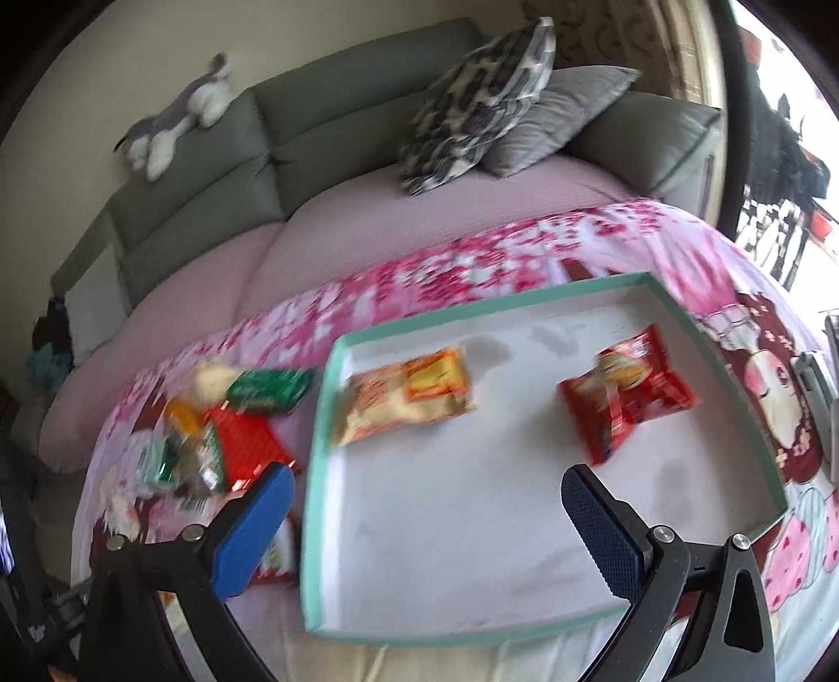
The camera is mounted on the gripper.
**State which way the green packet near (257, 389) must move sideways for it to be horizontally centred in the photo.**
right

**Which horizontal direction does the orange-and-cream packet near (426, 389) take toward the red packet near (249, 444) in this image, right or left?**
left

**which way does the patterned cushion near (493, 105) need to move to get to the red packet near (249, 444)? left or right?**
left

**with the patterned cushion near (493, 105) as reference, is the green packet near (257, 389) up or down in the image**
down

